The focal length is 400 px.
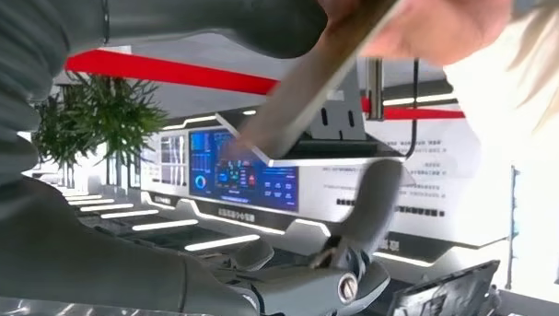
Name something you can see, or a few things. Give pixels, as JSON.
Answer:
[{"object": "card", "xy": [317, 64]}]

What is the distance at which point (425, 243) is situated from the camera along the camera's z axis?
483.7cm

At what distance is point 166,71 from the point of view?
0.914 meters

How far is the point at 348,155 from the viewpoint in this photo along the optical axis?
1054 millimetres

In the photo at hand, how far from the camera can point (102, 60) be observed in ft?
2.690

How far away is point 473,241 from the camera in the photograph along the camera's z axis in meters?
4.535

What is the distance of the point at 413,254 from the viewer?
16.172 feet
